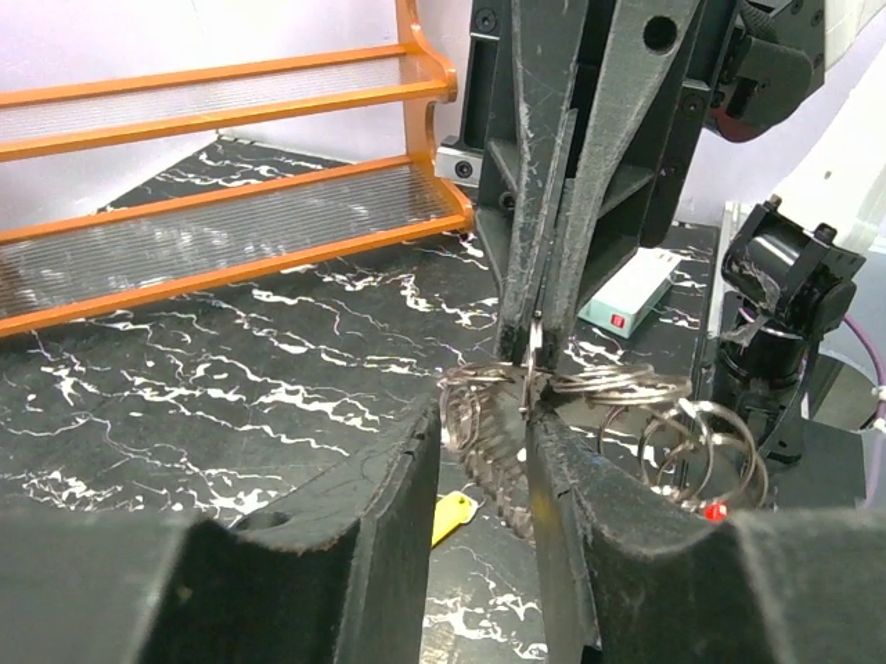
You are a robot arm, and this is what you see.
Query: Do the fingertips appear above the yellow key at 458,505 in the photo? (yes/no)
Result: Yes.
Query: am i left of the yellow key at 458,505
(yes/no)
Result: no
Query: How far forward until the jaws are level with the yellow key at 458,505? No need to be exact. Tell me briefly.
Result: Around 4 inches forward.
